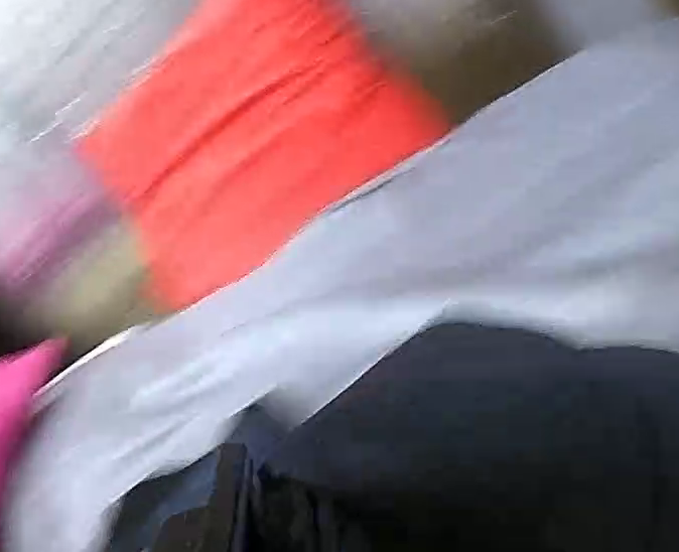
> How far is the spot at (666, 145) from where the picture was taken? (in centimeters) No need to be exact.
34 cm.
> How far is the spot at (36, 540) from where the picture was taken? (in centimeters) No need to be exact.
53 cm.
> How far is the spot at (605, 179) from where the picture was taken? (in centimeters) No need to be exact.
36 cm.
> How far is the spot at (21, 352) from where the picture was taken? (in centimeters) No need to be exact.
97 cm.
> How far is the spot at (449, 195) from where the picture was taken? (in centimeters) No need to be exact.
48 cm.
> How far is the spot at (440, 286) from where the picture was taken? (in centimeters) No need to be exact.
39 cm.
